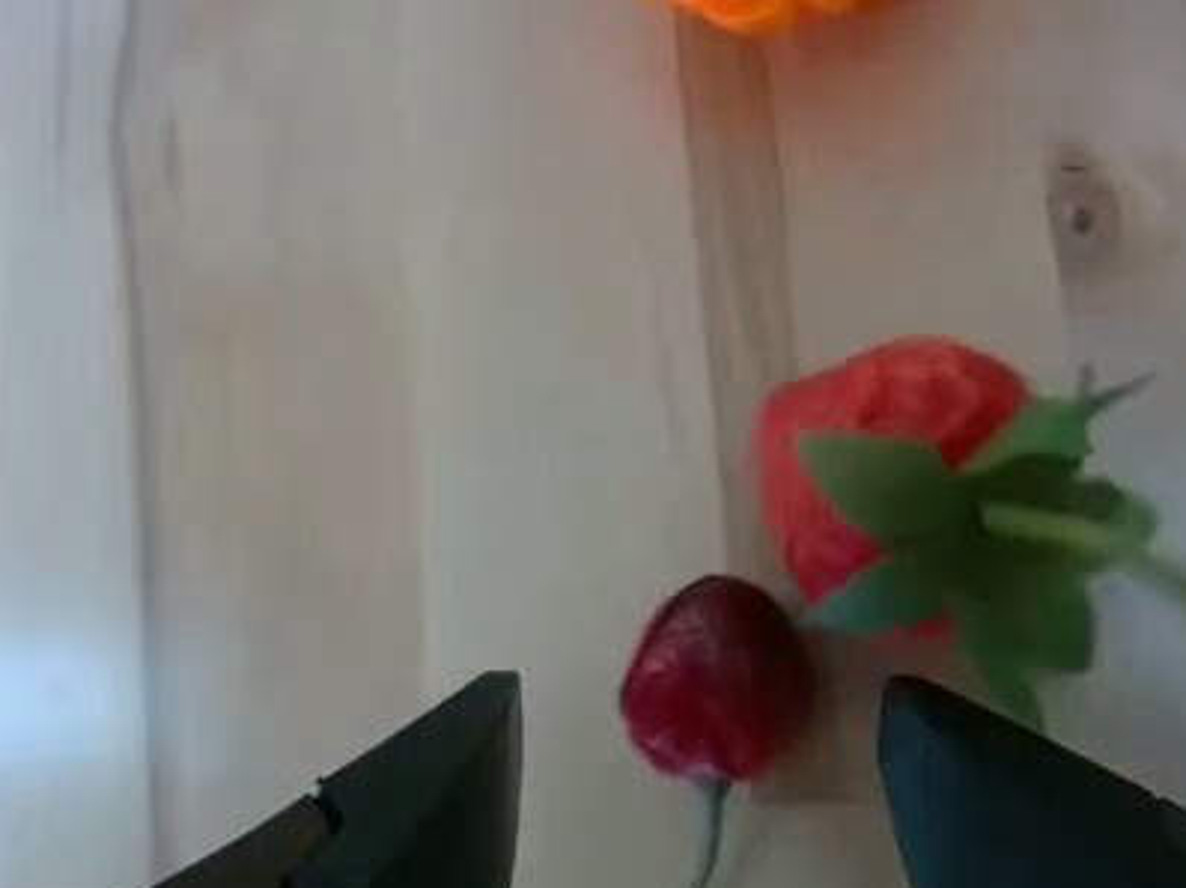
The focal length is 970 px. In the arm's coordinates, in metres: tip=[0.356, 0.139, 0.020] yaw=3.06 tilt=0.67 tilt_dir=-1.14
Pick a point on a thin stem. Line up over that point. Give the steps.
Thin stem: at (710, 841)
Going straight down, the gripper lands at: (705, 714)
Error right in the picture: about -0.004 m
Error up in the picture: about -0.015 m
Picture right, in the arm's axes = (cos(yaw), sin(yaw)) = (cos(3.06), sin(3.06)) = (-0.997, 0.082)
Picture up, in the arm's axes = (-sin(yaw), cos(yaw)) = (-0.082, -0.997)
Move = error right * picture right + error up * picture up = -0.004 * (-0.997, 0.082) + (-0.015) * (-0.082, -0.997) = (0.005, 0.015) m
Target = tip + move = (0.356, 0.139) + (0.005, 0.015) = (0.361, 0.154) m
Distance to move = sqrt(0.005^2 + 0.015^2) = 0.016 m
Lined up before moving (within 0.02 m)? 0.016 < 0.02, so yes
